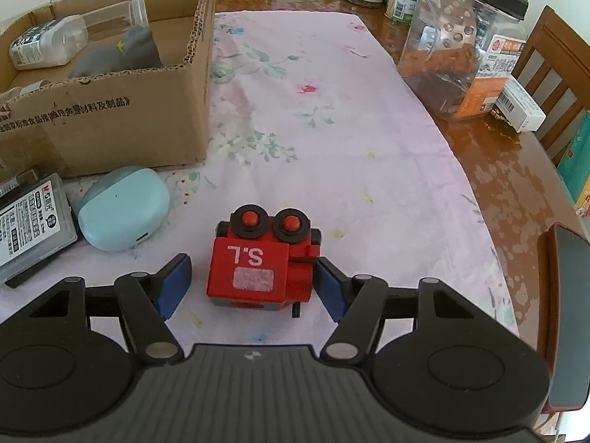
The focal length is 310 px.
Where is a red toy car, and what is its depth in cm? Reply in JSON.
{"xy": [263, 258], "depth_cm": 12.3}
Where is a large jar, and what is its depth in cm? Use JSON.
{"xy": [464, 45], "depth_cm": 19.5}
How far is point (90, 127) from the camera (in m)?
0.156
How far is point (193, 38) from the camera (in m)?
0.160
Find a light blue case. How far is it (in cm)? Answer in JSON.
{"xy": [124, 206], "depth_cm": 15.9}
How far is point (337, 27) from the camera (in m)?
0.333
